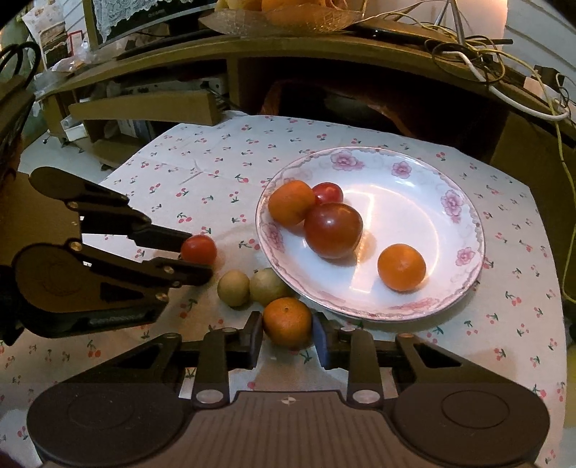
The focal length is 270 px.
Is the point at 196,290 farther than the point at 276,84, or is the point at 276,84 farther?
the point at 276,84

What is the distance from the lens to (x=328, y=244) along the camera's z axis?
0.177m

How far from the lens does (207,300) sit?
0.624 ft

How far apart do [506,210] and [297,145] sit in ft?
0.874

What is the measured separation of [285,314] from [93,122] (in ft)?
3.216

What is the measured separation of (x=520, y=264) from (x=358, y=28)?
0.407 meters

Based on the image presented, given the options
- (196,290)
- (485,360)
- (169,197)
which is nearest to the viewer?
(485,360)

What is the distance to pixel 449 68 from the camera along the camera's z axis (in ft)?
0.695

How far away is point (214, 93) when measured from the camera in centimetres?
33.5

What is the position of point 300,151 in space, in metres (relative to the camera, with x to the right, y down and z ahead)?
(0.011, -0.122, 0.304)

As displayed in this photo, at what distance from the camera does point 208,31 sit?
431 millimetres

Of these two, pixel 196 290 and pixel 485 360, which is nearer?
pixel 485 360

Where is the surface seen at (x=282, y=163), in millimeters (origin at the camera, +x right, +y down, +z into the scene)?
(-9, -101, 288)

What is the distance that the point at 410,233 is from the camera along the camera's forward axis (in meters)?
0.207

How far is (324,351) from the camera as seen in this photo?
99 millimetres

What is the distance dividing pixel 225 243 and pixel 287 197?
70 millimetres

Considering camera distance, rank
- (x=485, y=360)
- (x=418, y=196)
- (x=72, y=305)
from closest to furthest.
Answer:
(x=72, y=305), (x=485, y=360), (x=418, y=196)

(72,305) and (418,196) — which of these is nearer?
(72,305)

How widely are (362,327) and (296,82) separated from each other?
1.280ft

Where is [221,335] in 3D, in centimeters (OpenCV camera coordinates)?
(-2.5, 3.0, 9.3)

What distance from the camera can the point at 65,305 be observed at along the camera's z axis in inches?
3.19

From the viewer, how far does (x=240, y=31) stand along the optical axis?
0.853ft

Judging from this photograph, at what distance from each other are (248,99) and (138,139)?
19.04 inches
